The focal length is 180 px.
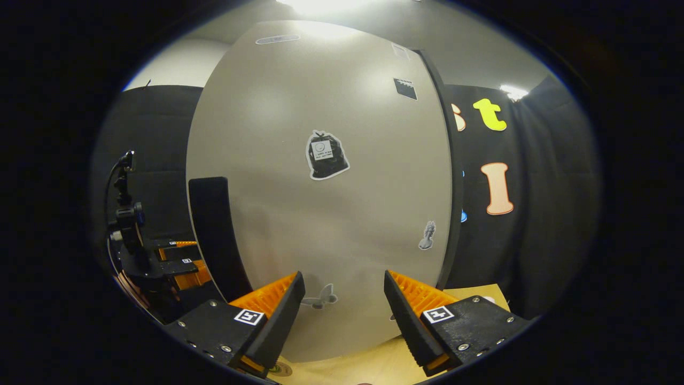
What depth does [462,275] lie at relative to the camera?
68.2 cm

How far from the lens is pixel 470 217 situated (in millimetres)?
722

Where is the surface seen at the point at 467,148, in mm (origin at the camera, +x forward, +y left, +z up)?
(768, -720, 313)

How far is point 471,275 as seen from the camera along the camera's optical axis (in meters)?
0.66

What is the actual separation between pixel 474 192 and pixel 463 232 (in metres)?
0.25

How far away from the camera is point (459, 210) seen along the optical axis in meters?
0.25

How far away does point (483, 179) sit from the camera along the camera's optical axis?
71.0 centimetres

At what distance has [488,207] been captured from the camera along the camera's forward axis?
2.225ft

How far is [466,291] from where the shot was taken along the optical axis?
48.8 centimetres

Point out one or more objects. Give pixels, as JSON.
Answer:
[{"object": "small round disc", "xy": [279, 368]}]

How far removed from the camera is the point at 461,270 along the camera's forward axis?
689mm

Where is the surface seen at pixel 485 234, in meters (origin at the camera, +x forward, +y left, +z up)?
(0.664, -0.766, -0.231)

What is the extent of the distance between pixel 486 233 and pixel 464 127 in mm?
720
